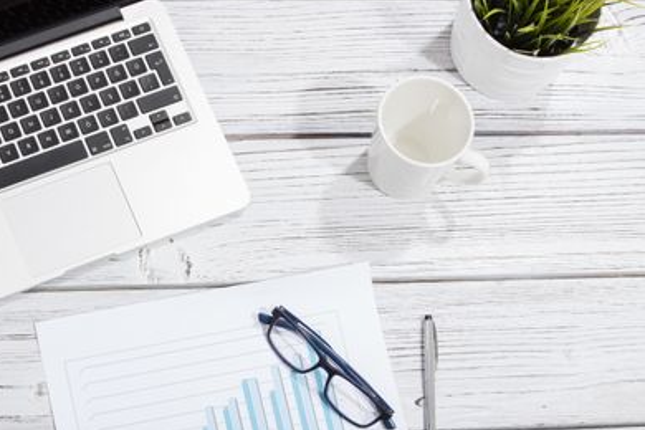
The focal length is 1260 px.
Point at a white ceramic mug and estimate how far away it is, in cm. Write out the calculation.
Pixel: (424, 139)
Endpoints: (407, 197), (440, 80)
Size in pixels = √((440 - 407)² + (197 - 80)²) = 122 px
True size ≈ 10.7 cm
Distance from the camera = focal length · true size / size in pixels = 1260 · 10.7 / 122 = 110.5 cm
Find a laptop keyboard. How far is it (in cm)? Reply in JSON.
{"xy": [27, 123], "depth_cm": 110.8}
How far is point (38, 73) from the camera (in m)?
1.118
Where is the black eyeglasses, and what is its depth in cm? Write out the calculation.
Pixel: (329, 361)
Endpoints: (260, 313), (391, 429)
Size in pixels = √((391 - 260)² + (429 - 313)²) = 175 px
True size ≈ 15.3 cm
Distance from the camera = focal length · true size / size in pixels = 1260 · 15.3 / 175 = 110.2 cm
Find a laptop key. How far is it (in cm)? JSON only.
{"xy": [37, 166], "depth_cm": 110.5}
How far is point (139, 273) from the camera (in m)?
1.120
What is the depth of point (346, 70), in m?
1.167
